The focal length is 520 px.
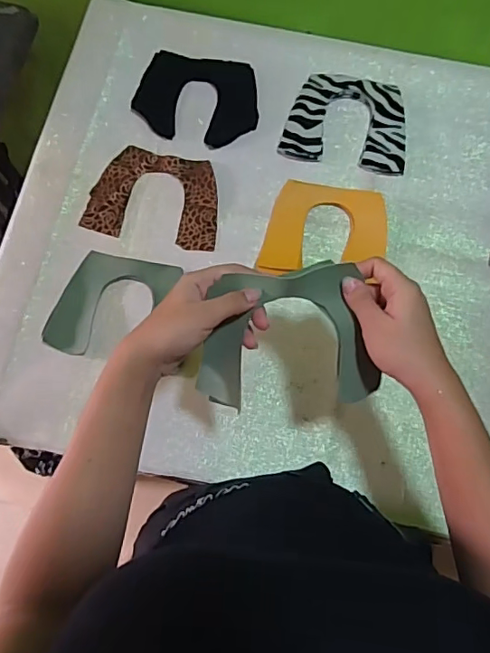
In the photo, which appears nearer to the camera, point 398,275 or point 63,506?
point 63,506

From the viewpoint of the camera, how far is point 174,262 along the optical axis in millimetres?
630

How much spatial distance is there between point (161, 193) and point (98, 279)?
5.31 inches

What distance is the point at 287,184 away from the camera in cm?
64.3

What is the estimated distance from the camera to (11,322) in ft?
1.995

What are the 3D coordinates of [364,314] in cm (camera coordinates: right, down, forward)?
(9.4, -1.0, 40.6)

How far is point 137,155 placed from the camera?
664mm

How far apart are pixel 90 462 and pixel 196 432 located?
0.694 feet

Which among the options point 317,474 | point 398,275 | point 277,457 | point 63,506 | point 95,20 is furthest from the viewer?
point 95,20

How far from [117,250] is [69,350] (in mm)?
135

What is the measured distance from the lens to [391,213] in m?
0.642

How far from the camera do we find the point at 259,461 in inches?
22.70

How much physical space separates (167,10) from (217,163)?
0.832 feet

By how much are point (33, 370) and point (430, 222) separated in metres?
0.501

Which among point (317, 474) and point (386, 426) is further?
point (386, 426)

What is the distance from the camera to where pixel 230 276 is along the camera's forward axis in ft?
1.420

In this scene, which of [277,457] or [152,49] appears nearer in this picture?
[277,457]

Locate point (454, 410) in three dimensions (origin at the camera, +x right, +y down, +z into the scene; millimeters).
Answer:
(154, 62, 382)

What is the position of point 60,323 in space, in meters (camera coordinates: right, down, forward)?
(-0.215, -0.004, 0.604)

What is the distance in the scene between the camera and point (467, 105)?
680 mm

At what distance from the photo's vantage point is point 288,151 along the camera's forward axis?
2.167 ft

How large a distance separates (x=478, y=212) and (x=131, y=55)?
0.493 meters

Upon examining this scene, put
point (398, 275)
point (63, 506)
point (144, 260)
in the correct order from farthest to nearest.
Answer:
point (144, 260), point (398, 275), point (63, 506)
